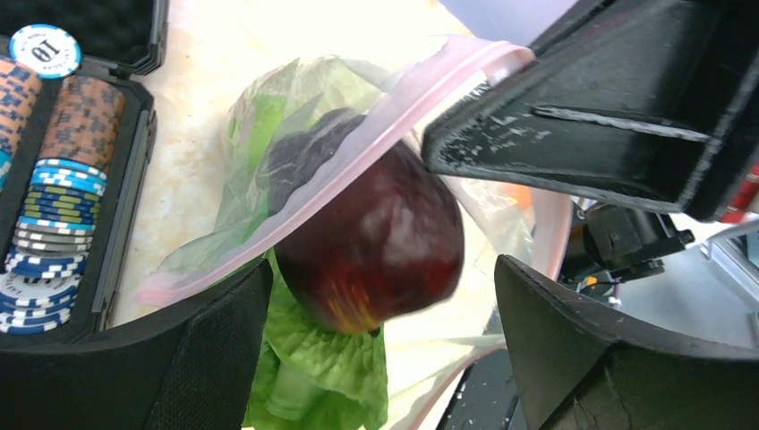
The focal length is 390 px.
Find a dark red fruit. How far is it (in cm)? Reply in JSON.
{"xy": [370, 262], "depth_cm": 12.3}
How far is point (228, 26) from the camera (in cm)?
42.9
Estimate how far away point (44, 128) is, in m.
0.264
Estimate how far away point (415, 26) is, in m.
0.568
